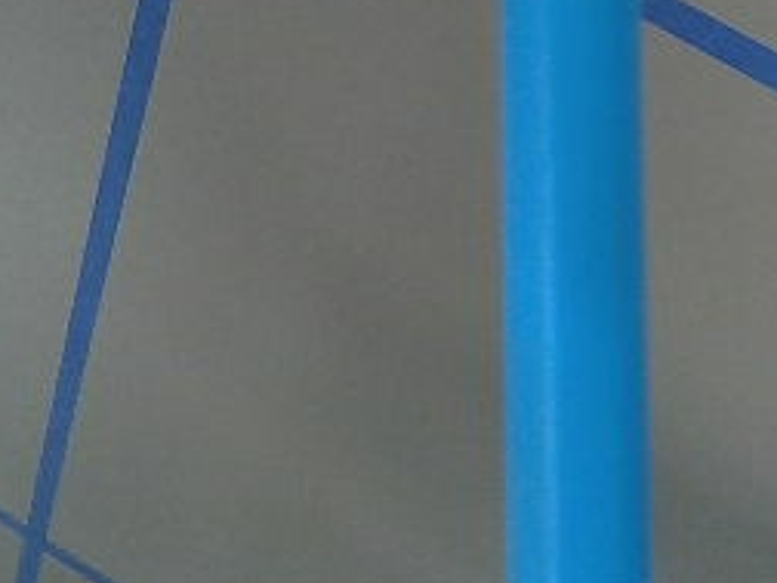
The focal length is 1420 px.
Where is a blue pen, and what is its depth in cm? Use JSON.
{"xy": [575, 297], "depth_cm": 14.2}
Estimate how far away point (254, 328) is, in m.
0.486
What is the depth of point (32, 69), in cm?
46.0
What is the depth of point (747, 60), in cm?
34.9
